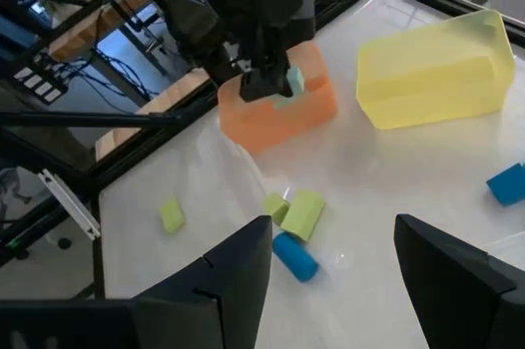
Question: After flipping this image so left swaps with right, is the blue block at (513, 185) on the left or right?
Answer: left

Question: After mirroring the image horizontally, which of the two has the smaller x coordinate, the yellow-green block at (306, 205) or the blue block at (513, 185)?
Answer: the blue block

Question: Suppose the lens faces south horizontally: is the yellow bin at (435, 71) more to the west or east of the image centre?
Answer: west

